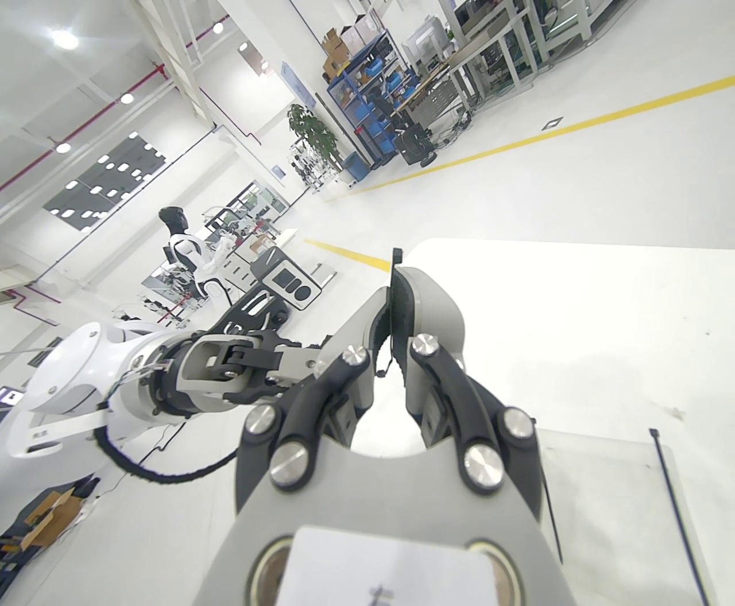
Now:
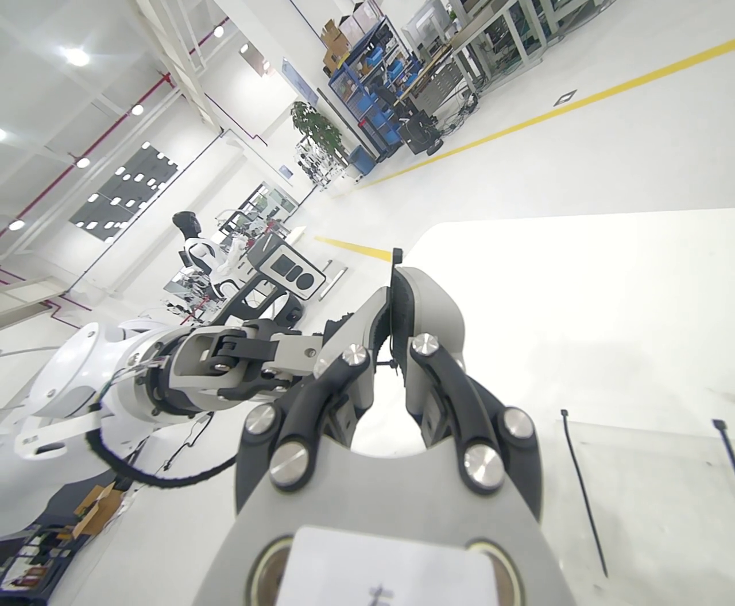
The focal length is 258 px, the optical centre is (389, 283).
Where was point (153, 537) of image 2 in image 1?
[116, 545]
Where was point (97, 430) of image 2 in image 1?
[104, 427]
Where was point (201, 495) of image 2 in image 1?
[172, 501]
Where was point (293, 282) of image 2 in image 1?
[291, 293]
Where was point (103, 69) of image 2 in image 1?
[93, 53]
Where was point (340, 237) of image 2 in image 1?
[330, 241]
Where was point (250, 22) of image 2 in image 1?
[251, 22]
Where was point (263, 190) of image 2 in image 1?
[254, 188]
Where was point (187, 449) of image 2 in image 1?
[158, 453]
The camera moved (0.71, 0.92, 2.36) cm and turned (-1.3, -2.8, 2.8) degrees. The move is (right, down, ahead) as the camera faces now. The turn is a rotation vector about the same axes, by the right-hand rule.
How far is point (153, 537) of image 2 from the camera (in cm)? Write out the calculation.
Same point in image 1: (116, 545)
Lens distortion: too large to triangulate
Depth by eye ~ 214.3 cm
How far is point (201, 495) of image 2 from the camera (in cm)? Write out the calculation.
Same point in image 1: (172, 501)
Lens distortion: small
Corrected for the turn = (172, 501) rotated by (1.3, 2.8, -2.8) degrees = (206, 493)
Parallax in x = 206 - 201 = 5 px, too small to triangulate
Depth by eye ~ 207.4 cm
